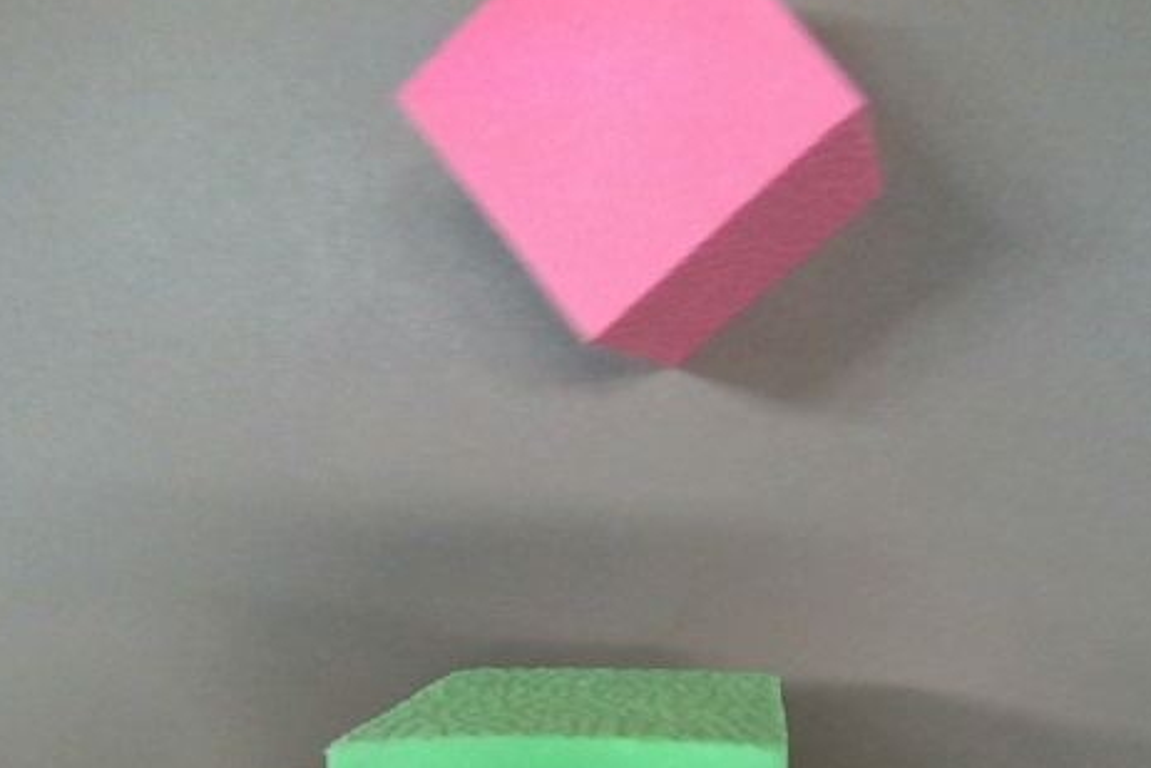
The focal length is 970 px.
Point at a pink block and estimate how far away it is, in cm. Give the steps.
Pixel: (635, 108)
Edge pixels: (507, 238), (784, 7)
Size in the image = √((784 − 507)² + (238 − 7)²) = 361 px
Physical size ≈ 5.9 cm
Depth = focal length × physical size ÷ size in the image = 970 × 5.9 ÷ 361 = 15.9 cm
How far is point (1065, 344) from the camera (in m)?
0.202
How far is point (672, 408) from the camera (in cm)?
22.6
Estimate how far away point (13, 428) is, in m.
0.279
